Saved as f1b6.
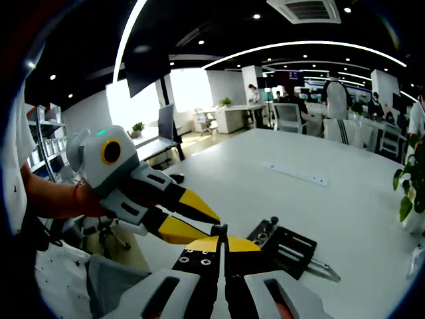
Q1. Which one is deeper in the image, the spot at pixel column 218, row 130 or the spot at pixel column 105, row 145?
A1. the spot at pixel column 218, row 130

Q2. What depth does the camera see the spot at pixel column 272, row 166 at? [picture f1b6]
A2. 60.9 cm

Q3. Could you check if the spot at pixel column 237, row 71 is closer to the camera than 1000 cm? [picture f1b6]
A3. yep

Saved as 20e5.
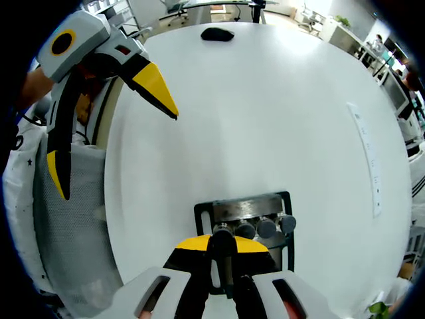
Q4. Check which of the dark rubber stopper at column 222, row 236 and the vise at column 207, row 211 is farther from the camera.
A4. the vise

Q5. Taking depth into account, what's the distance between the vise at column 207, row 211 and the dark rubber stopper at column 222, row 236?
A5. 8.7 cm

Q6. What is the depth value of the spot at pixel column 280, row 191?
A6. 18.9 cm

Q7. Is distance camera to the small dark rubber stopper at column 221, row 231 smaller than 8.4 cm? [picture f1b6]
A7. nope

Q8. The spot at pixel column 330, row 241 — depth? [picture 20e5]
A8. 16.9 cm

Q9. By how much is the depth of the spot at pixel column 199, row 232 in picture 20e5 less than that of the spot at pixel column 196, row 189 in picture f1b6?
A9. 36.6 cm

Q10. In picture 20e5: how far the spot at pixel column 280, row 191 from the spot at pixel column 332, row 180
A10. 11.2 cm

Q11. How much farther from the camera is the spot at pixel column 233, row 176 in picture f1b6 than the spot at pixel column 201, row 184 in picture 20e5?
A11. 39.3 cm

